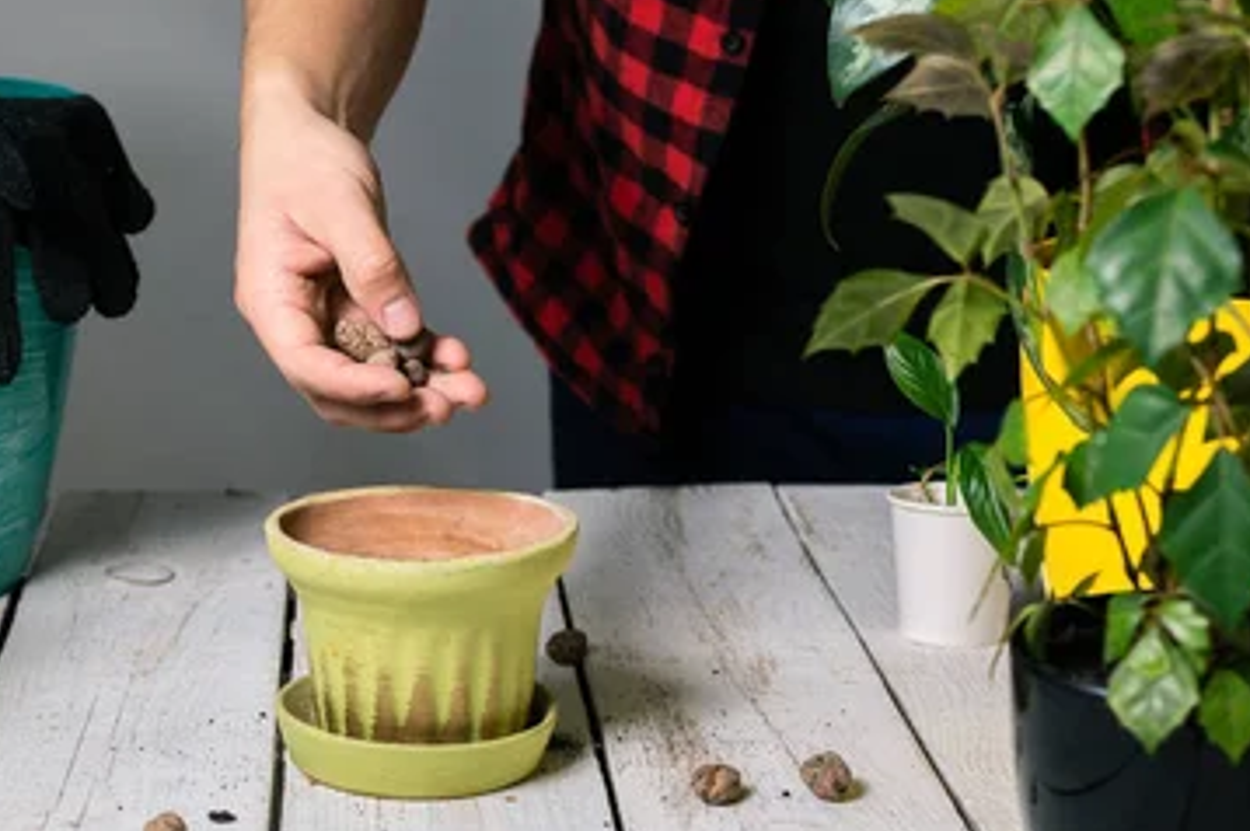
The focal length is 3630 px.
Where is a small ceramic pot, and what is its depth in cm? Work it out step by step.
Position in the image: (420, 605)
Opposite edges: (295, 591), (539, 619)
Span in pixels = √((539 − 295)² + (619 − 591)²) = 246 px
Real span ≈ 10.3 cm
Depth = focal length × real span / span in pixels = 3630 × 10.3 / 246 = 152.0 cm
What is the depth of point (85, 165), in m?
1.78
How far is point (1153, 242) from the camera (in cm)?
121.5
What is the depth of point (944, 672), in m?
1.67
